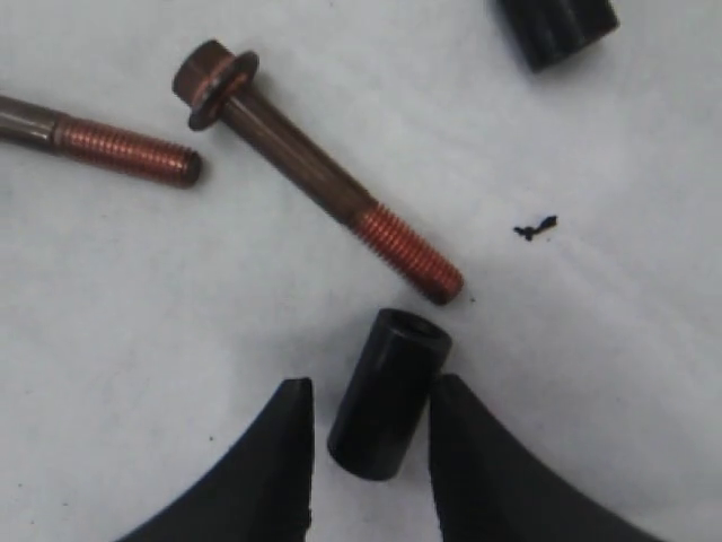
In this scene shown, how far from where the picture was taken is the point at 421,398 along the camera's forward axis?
0.400ft

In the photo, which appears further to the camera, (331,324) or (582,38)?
(331,324)

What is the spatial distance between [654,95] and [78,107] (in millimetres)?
128

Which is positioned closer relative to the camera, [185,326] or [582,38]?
[582,38]

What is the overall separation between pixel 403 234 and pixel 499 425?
45 mm

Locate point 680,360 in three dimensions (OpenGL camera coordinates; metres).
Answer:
(0.073, -0.027, -0.131)

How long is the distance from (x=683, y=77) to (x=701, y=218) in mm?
31

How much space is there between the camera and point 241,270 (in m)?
0.13

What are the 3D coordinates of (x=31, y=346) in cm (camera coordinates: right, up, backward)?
(-8.3, -2.4, -13.5)

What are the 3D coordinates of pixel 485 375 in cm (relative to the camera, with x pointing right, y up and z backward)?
(2.8, -3.1, -13.3)

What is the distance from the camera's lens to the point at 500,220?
0.416 feet

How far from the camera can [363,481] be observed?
13.9 cm

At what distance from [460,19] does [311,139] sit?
0.135ft

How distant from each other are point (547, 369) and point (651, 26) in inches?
3.12

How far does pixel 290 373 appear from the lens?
13.4cm

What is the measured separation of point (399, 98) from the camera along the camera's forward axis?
0.12 m

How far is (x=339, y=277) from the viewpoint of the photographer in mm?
130

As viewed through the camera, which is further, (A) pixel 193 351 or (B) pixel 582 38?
(A) pixel 193 351

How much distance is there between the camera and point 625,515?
0.14 meters

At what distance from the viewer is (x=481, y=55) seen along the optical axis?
121mm

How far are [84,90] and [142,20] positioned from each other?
2.1 centimetres
